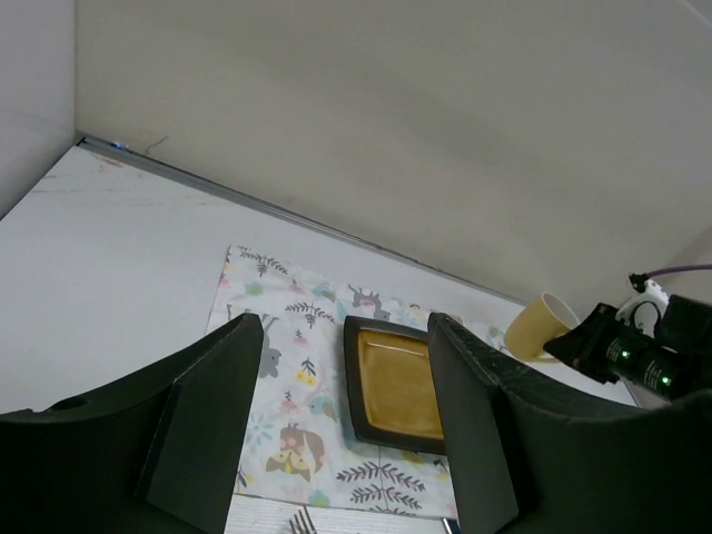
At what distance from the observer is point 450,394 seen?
0.112 m

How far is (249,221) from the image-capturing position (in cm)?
71.0

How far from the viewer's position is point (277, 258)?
678mm

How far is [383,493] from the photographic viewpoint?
19.06 inches

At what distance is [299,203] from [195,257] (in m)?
0.238

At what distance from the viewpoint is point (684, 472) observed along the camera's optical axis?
0.119ft

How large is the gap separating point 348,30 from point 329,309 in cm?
39.4

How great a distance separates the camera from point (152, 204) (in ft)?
2.086

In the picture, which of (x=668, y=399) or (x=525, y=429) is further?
(x=668, y=399)

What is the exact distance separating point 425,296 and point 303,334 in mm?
281

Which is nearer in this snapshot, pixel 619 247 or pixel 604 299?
pixel 619 247

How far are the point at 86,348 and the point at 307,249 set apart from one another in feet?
1.194

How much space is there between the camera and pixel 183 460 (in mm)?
84

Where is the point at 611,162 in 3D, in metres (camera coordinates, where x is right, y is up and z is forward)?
(0.445, 0.195, 0.761)

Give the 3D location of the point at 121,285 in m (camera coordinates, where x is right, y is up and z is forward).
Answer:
(-0.284, -0.014, 0.517)

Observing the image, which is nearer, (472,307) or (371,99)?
(371,99)

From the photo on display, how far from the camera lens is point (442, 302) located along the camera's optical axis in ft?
2.623
